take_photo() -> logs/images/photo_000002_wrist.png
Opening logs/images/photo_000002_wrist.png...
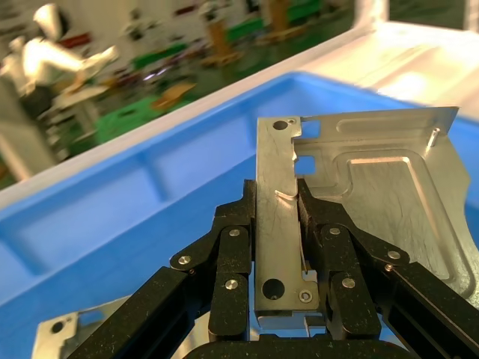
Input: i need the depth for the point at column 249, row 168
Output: Close to 35.8 centimeters.
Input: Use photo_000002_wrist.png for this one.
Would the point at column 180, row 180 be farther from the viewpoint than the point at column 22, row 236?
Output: Yes.
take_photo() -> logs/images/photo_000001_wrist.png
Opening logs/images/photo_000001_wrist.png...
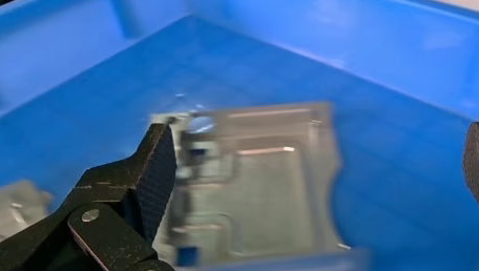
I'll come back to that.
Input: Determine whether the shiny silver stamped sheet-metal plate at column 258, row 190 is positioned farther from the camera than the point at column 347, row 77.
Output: No.
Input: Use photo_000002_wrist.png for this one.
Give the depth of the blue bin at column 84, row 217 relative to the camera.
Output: Estimated at 28.8 centimeters.
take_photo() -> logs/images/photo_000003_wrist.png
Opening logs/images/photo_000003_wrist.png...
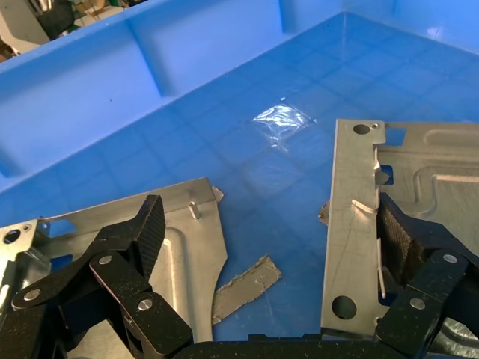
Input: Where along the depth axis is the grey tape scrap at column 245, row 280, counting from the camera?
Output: Roughly 14.8 centimeters from the viewpoint.
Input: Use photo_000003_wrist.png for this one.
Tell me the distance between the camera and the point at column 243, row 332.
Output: Somewhere near 13.4 centimeters.
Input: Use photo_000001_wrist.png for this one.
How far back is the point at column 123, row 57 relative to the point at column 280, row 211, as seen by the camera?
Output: The gap is 14.3 centimeters.
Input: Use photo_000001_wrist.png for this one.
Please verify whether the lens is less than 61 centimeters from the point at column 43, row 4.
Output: Yes.
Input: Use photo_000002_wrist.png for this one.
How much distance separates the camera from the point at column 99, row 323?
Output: The camera is 23.2 centimeters from the point at column 99, row 323.
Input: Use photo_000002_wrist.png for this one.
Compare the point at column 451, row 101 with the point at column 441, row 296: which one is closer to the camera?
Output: That would be the point at column 441, row 296.
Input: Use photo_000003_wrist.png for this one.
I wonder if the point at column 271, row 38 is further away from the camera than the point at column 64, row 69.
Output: Yes.
